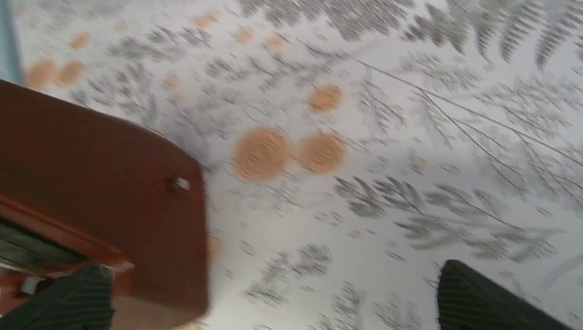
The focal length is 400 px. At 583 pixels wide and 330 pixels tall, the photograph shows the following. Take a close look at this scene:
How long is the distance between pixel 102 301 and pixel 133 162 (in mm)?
115

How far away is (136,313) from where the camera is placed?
19.5 cm

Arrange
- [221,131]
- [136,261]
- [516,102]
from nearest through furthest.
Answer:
[136,261], [516,102], [221,131]

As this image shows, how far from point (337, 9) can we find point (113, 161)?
19.4cm

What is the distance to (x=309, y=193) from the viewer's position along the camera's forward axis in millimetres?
238

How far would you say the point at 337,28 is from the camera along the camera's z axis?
0.282 metres

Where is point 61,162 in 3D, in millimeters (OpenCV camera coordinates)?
(-95, -1, 157)

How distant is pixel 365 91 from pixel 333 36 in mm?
54

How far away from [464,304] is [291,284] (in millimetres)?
142

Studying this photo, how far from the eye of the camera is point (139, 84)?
0.317m

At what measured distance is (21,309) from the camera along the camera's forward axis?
0.227 feet

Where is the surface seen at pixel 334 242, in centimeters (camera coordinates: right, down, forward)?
(2.4, 4.2, 22.2)

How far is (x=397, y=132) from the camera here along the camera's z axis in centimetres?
23.8

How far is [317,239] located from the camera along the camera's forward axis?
0.226 m

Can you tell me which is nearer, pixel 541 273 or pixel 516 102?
pixel 541 273

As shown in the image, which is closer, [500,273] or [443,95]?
[500,273]

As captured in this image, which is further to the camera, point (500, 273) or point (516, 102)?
point (516, 102)

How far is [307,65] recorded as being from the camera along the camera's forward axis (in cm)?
27.6

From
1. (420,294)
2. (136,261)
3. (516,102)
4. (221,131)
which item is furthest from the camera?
(221,131)

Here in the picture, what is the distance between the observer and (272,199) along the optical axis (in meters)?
0.243

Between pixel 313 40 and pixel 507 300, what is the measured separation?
0.240 m

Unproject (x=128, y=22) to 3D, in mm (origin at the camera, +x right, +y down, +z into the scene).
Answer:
(-151, -132, 353)

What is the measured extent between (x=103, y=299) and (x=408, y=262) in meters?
0.156
